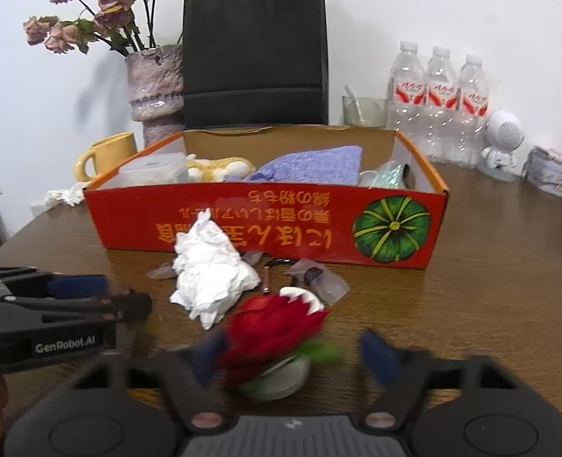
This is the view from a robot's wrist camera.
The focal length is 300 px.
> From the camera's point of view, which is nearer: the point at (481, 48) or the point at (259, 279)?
point at (259, 279)
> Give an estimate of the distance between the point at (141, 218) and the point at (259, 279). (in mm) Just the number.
126
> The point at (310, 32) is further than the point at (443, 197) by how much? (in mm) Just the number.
197
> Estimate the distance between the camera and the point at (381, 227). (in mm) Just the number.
214
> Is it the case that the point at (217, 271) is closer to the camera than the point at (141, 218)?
Yes.
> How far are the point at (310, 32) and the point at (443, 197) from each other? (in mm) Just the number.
355
